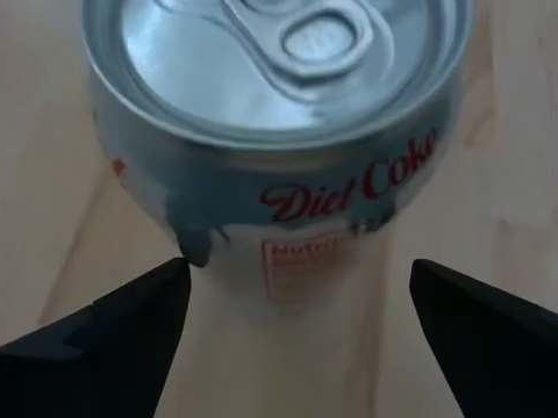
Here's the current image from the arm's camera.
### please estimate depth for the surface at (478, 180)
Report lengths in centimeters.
Around 17.9 cm.

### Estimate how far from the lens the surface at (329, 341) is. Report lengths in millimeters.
It's about 151 mm away.

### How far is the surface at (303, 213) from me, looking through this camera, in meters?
The camera is 0.065 m from the surface at (303, 213).

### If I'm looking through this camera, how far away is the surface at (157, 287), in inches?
Roughly 3.2 in.

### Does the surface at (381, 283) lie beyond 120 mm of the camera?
yes

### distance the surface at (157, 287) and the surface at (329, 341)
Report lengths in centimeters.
Straight line: 9.1 cm.

